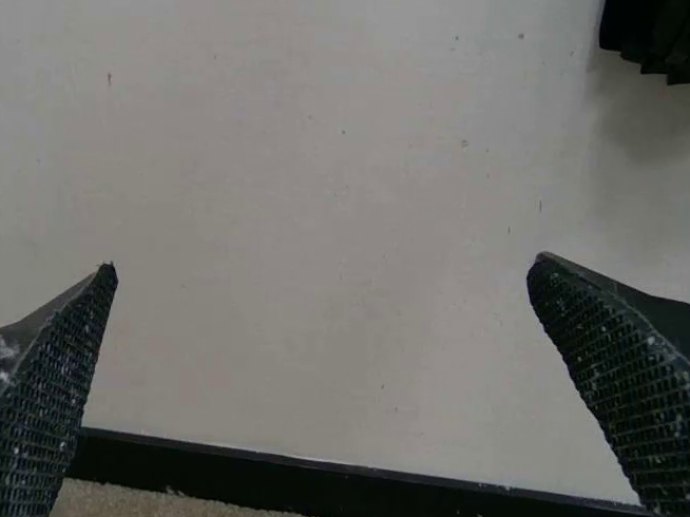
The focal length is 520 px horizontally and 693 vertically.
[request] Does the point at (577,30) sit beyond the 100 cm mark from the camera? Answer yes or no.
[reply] No.
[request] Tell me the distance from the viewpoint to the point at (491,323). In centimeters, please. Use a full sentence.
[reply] From the lens, the point at (491,323) is about 53.5 cm away.
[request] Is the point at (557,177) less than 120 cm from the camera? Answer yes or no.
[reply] Yes.
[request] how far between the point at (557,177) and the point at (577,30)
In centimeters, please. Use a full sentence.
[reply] Measured in 3D, the distance from the point at (557,177) to the point at (577,30) is 9.8 cm.
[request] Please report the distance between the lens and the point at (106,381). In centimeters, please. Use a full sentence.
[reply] The z-distance from the camera to the point at (106,381) is 54.8 cm.
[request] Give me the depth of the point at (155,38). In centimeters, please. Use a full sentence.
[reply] Along the camera's viewing axis, the point at (155,38) is 45.0 cm out.
